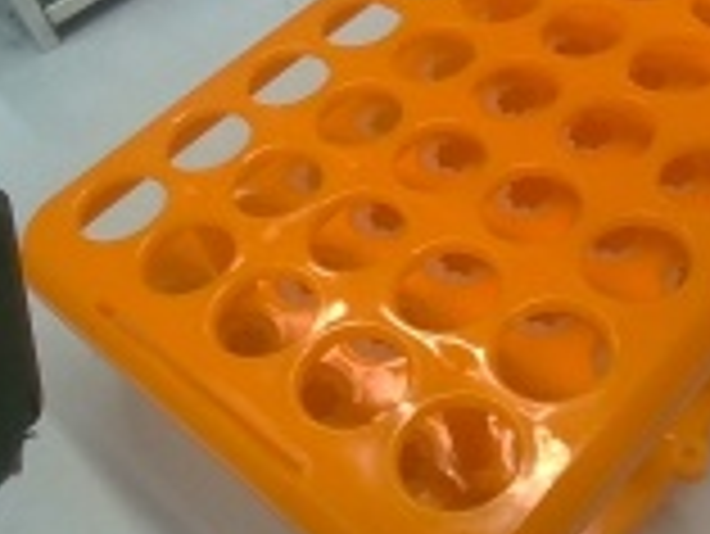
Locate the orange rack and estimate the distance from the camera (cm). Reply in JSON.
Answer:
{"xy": [594, 165], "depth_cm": 17.5}

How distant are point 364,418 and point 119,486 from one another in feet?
0.258

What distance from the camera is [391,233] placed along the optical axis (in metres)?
0.181

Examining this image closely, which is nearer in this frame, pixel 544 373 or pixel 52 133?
pixel 544 373

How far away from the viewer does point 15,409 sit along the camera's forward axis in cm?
9.0

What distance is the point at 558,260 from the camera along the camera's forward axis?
164 mm

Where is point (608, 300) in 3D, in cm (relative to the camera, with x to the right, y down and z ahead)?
(4.1, 0.5, 15.6)

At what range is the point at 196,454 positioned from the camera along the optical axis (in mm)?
214

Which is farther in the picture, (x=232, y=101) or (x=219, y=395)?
(x=232, y=101)

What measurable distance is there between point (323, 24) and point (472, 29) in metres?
0.036

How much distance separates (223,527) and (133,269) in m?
0.056

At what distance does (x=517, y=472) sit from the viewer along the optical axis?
0.141 m

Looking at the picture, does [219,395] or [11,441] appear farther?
[219,395]

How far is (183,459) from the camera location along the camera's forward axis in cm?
21.5

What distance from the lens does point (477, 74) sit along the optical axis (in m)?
0.198

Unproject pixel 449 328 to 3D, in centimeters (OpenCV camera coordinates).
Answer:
(1.6, 1.0, 16.3)

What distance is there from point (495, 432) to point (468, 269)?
1.31 inches

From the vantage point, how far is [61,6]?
1.066 feet
